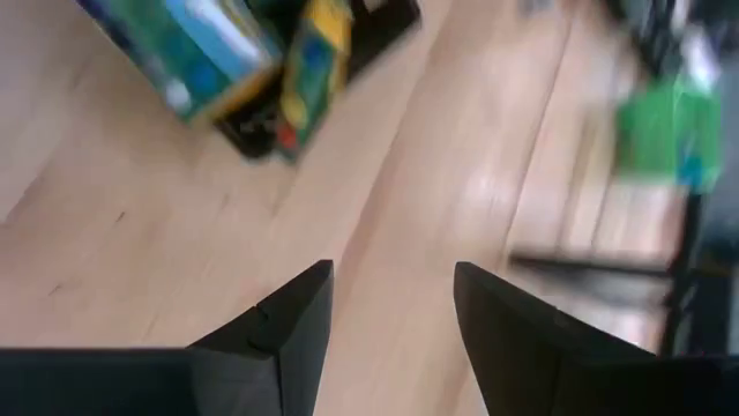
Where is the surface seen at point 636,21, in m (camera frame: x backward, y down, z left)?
(-0.398, -0.203, -0.291)

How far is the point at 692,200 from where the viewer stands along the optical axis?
1.850 ft

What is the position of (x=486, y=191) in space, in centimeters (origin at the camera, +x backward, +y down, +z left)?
(-29.2, -1.5, -9.4)

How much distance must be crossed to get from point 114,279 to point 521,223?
29.0 cm

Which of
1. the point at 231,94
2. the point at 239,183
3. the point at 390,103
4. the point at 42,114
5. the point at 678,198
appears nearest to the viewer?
the point at 231,94

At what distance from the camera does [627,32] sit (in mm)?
425

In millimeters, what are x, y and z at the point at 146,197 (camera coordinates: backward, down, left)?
(-160, -6, 95)

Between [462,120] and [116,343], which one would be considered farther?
[462,120]

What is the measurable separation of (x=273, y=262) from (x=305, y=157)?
0.06 meters

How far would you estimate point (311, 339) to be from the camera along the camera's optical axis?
78 millimetres

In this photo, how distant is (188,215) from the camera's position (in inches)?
6.69

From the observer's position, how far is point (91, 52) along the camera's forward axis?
14.9cm

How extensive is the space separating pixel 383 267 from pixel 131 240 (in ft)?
0.45

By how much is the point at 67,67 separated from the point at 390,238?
6.99 inches

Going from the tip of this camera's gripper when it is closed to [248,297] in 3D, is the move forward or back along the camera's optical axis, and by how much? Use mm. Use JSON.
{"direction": "forward", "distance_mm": 77}

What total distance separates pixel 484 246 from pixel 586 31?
264 mm

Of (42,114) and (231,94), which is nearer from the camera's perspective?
(231,94)

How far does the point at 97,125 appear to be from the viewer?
0.15 meters

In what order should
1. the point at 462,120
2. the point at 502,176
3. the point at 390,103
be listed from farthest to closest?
the point at 502,176 → the point at 462,120 → the point at 390,103

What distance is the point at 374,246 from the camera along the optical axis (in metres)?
0.23

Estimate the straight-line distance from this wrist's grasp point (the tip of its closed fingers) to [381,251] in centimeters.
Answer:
12.5

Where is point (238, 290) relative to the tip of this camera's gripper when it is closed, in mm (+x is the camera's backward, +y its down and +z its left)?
(-74, 21, 74)

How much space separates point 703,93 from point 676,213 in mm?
189

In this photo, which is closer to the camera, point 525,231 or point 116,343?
point 116,343

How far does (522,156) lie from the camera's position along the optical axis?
319mm

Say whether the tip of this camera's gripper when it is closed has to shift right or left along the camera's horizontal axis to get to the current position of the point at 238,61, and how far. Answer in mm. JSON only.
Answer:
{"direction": "left", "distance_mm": 40}

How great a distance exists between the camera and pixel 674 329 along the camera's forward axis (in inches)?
8.90
